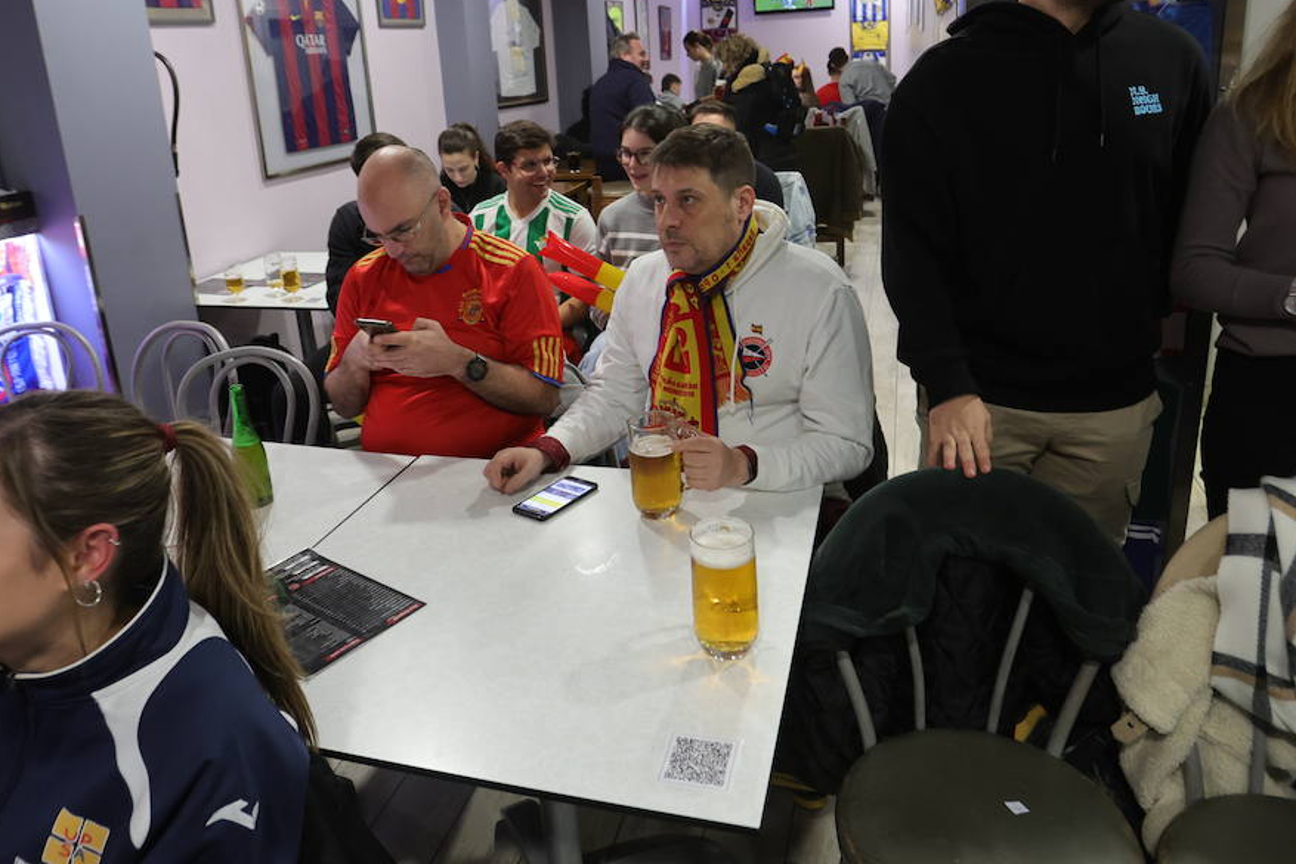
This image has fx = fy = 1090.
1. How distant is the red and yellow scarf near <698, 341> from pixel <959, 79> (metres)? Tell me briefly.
That's roughly 0.63 meters.
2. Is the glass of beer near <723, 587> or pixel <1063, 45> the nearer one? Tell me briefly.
It looks like the glass of beer near <723, 587> is nearer.
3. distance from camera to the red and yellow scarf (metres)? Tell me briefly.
I'd estimate 1.98 meters.
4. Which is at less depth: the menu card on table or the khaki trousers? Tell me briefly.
The menu card on table, I think.
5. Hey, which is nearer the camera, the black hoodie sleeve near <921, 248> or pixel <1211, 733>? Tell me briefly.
I'd say pixel <1211, 733>.
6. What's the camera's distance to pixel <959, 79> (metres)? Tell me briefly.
1.72 meters or so.
